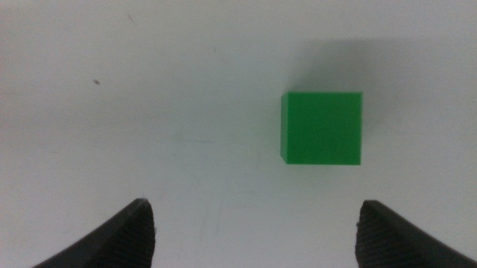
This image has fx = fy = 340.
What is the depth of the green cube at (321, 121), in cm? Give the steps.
Real span ≈ 4.8 cm
Edges: (321, 91), (321, 164)
Span in the image = 164 − 91 = 73 px
Distance = focal length × real span / span in the image = 340 × 4.8 / 73 = 22.4 cm
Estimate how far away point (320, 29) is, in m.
0.27
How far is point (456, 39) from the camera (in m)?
0.27
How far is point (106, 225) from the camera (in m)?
0.09
